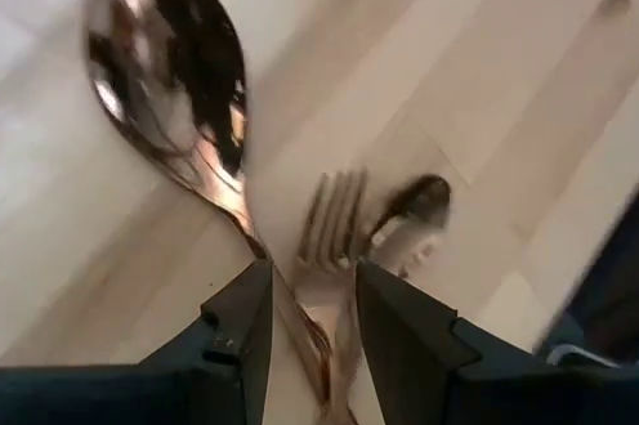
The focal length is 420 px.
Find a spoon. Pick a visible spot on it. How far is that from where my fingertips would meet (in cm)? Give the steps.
Where the fingertips would meet: pixel (316, 285), depth ≈ 11.0 cm
Spoon: pixel (173, 99), depth ≈ 12.4 cm
Ahead = object depth − fingertip depth = 12.4 − 11.0 = 1.4 cm
Right of the fingertips ≈ -4.1 cm
Down from the fingertips ≈ -5.3 cm
Distance = √(ahead² + right² + down²) = √(1.4² + (-4.1)² + (-5.3)²) = 6.8 cm
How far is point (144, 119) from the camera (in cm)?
12.1
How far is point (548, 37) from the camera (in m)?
0.192
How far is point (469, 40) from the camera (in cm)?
17.3
